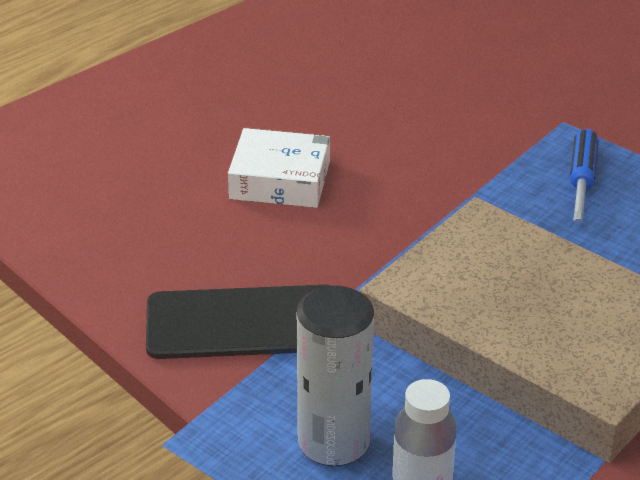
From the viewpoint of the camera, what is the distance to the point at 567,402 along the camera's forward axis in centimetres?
114.0

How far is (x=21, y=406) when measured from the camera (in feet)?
7.834

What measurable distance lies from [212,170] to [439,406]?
1.460 feet

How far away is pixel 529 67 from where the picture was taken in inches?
61.43

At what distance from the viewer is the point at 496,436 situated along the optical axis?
1164 mm

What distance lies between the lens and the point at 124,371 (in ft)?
4.025

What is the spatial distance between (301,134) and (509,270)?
0.264 metres

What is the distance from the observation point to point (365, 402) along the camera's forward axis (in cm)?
111.1

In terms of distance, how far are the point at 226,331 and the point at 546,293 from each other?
0.254 m

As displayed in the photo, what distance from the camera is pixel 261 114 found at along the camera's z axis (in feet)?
4.902

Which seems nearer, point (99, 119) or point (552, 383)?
point (552, 383)

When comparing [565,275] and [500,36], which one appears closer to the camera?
[565,275]

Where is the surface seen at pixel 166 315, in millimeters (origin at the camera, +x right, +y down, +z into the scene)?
(-123, 60, 1256)

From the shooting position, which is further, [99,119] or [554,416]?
[99,119]

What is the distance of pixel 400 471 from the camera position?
43.01 inches

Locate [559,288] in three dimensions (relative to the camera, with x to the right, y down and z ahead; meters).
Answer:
(0.189, 0.038, 1.236)

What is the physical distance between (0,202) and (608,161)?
550 mm

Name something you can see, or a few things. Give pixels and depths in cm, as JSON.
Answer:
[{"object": "box", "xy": [521, 322], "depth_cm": 120.5}, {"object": "bottle", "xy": [425, 434], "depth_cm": 106.3}]
